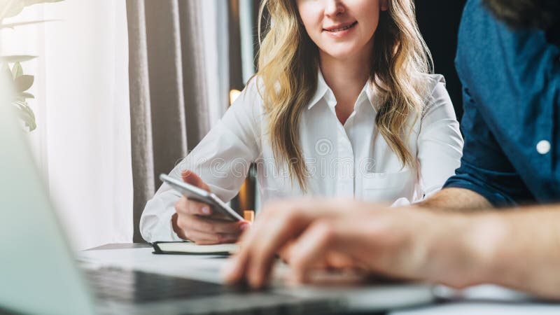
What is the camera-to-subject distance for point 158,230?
1147mm

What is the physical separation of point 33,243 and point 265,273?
5.4 inches

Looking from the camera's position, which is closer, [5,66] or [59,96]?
[5,66]

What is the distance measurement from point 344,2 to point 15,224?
137 centimetres

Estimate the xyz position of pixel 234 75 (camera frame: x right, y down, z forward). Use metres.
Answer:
(-0.23, -0.41, 2.74)

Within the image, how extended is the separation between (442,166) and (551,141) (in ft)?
2.37

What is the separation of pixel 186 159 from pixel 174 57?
39.9 inches

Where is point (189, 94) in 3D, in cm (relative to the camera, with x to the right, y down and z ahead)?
(-42, -30, 252)

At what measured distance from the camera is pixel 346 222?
323 millimetres

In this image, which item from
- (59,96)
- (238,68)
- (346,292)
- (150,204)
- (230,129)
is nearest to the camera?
(346,292)

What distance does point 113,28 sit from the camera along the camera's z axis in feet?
7.61

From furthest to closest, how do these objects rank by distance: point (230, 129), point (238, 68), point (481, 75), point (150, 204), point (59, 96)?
1. point (238, 68)
2. point (59, 96)
3. point (230, 129)
4. point (150, 204)
5. point (481, 75)

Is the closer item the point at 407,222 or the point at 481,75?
the point at 407,222

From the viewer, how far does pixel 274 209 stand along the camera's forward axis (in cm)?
34

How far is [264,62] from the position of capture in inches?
68.3

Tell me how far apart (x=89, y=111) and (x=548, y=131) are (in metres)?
1.96

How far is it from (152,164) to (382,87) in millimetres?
1157

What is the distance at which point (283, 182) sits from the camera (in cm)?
153

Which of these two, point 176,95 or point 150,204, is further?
point 176,95

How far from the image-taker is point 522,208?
374 millimetres

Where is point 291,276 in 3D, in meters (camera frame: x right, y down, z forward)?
(0.01, 0.08, 0.36)

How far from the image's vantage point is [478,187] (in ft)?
2.42

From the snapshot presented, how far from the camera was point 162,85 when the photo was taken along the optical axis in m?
2.39
